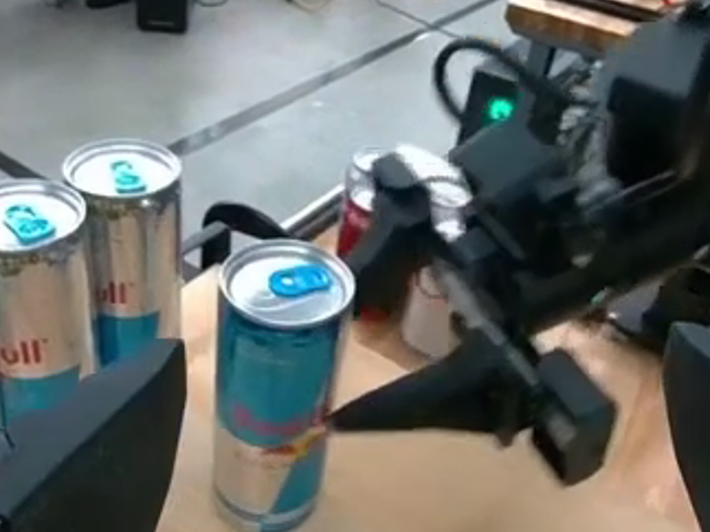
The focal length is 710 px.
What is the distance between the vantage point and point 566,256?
1.017 feet

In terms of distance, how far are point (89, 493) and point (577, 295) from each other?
0.927 feet

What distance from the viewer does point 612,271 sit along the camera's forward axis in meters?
0.33

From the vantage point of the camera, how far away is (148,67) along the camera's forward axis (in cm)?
314.9

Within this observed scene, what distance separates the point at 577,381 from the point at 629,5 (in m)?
1.69

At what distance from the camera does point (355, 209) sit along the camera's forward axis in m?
0.64

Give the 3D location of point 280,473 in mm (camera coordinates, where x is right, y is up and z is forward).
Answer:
(-33, -90, 311)

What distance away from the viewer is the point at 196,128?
2.76 metres

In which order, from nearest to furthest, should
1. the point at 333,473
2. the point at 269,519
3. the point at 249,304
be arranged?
the point at 249,304 < the point at 269,519 < the point at 333,473

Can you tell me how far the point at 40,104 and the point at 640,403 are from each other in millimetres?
2700

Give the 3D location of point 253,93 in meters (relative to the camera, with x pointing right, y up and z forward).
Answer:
(-0.442, 0.752, 3.073)

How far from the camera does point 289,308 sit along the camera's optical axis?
0.876ft

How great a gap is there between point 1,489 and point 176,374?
41 mm

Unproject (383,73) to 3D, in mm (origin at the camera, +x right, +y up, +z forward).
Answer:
(135, 929, 3423)

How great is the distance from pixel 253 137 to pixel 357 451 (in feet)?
8.16

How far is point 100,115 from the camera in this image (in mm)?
2742

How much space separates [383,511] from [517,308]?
124mm

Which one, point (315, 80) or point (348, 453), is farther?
point (315, 80)

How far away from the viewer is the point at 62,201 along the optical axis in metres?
0.30

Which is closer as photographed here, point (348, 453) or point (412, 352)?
point (348, 453)

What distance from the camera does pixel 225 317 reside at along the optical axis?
10.55 inches

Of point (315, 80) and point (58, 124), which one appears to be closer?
point (58, 124)

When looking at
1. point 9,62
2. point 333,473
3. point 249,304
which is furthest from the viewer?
point 9,62
